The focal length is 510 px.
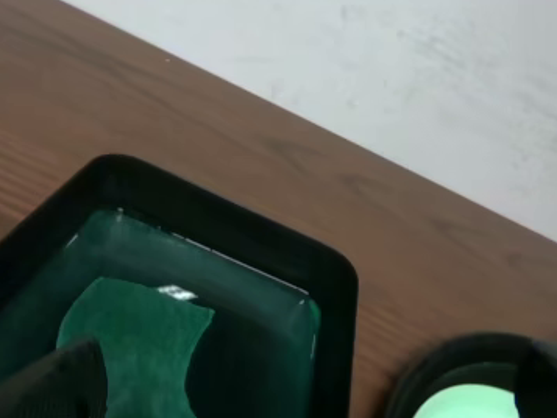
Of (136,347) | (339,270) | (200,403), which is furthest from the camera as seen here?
(339,270)

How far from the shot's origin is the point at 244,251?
13.85 inches

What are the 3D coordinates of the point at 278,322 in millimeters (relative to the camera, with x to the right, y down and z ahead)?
(1, 73, 332)

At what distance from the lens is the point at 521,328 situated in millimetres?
446

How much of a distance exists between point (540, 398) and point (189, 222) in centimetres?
28.4

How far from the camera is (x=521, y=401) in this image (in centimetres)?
9.4

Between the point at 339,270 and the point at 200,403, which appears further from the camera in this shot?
the point at 339,270

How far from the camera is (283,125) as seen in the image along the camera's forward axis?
22.17 inches

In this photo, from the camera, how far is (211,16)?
0.554 meters

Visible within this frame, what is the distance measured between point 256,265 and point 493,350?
0.639 feet

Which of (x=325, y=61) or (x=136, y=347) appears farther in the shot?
(x=325, y=61)

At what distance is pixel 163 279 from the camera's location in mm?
320

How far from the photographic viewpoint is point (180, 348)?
9.98 inches

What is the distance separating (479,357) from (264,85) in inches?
14.69

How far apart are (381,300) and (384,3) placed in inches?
12.35

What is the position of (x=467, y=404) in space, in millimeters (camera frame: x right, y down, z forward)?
(122, 127, 325)

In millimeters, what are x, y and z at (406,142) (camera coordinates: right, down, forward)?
(155, -80, 600)

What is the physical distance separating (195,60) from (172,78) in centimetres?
5.8

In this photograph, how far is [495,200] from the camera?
62.4 centimetres

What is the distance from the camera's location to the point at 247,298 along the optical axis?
1.104 ft

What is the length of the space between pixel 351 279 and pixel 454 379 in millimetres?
103

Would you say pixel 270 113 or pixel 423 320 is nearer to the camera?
pixel 423 320

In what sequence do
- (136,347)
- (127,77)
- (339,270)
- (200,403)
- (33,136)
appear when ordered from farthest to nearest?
1. (127,77)
2. (33,136)
3. (339,270)
4. (200,403)
5. (136,347)
